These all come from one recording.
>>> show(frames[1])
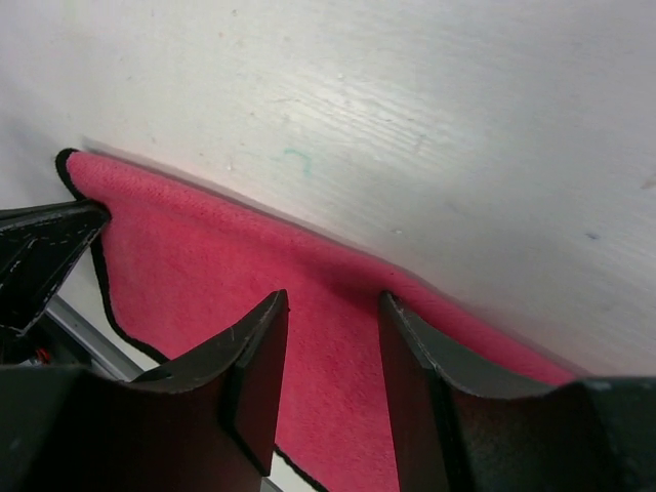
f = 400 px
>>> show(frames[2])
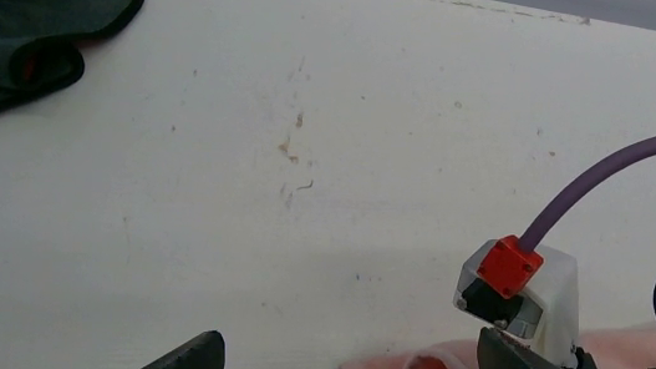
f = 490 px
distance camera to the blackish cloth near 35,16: 15.9 inches.
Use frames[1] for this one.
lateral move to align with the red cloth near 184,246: 3.0 inches to the left.
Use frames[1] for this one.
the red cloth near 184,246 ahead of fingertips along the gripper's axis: 2.1 inches.
